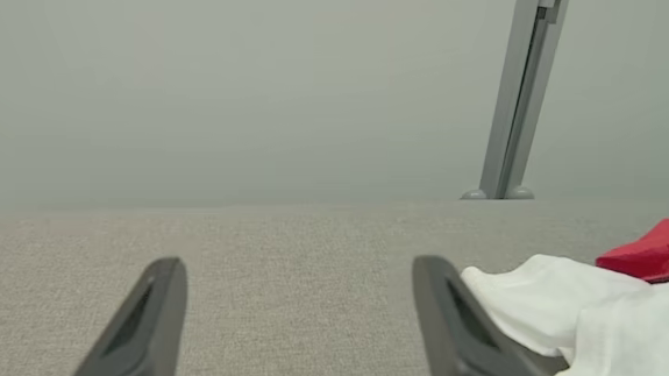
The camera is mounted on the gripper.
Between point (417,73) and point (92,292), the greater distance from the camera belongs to point (417,73).
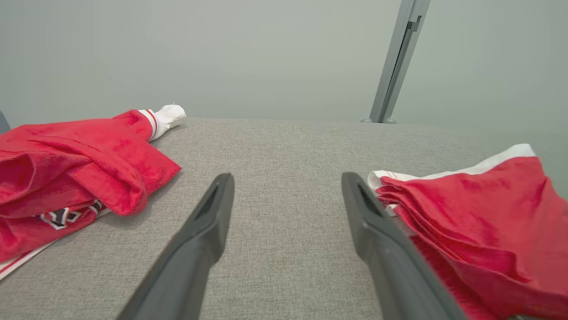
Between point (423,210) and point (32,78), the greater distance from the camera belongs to point (32,78).
